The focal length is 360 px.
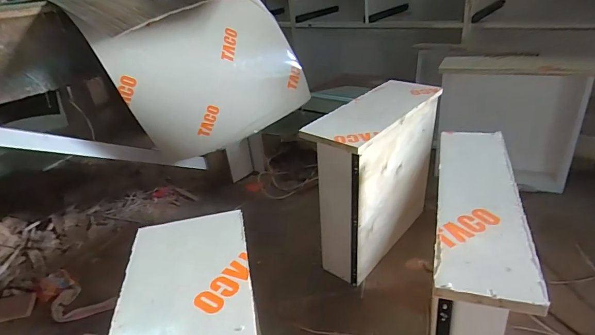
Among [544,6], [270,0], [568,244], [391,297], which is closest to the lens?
[391,297]

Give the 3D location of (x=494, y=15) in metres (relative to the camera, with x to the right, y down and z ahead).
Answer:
(1.132, -0.874, 2.081)

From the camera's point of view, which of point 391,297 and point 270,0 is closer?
point 391,297

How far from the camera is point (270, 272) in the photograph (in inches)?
44.93

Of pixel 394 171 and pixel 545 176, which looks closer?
pixel 394 171

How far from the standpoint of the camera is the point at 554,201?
139.6 centimetres

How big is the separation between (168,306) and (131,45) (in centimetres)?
84.4

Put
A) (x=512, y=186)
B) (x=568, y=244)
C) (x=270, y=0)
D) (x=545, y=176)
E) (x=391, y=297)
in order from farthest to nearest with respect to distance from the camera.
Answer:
(x=270, y=0)
(x=545, y=176)
(x=568, y=244)
(x=391, y=297)
(x=512, y=186)

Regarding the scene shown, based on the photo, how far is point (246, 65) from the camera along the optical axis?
1299mm

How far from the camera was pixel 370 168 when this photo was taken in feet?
3.00

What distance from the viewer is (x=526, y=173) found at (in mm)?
1483

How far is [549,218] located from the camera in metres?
1.31

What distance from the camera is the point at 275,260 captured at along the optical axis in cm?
118.9

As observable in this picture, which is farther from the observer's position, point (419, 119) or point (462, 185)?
point (419, 119)

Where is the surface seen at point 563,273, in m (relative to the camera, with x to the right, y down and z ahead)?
(0.793, 0.317, 1.078)

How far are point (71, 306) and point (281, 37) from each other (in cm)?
116.2

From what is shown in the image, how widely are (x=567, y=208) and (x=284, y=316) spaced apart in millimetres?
1139

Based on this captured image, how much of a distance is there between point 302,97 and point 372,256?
0.70 m

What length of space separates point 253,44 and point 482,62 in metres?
0.95

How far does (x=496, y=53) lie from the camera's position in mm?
1605

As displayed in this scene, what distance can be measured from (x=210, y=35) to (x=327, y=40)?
1.44m

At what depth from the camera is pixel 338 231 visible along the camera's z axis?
39.64 inches

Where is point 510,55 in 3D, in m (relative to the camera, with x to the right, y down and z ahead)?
(0.912, -0.481, 1.551)
